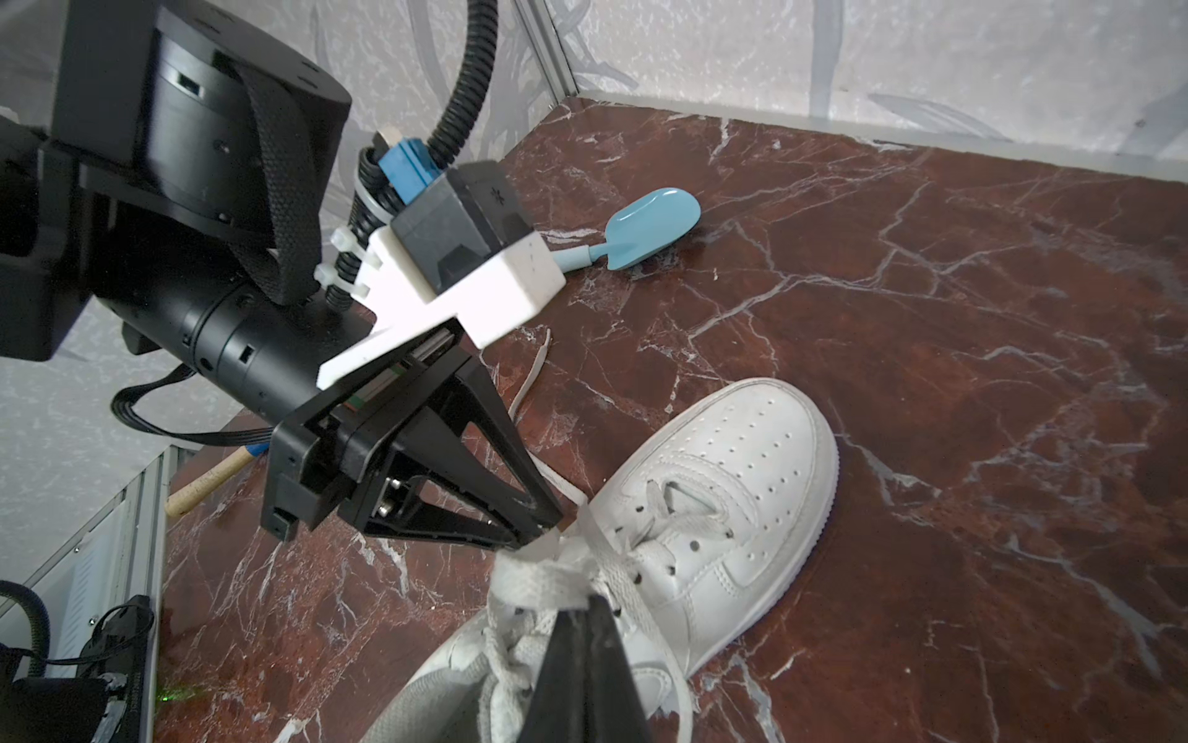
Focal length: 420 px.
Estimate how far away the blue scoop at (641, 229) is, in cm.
35.6
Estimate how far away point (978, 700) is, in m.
0.165
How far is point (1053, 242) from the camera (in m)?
0.237
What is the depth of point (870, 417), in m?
0.231
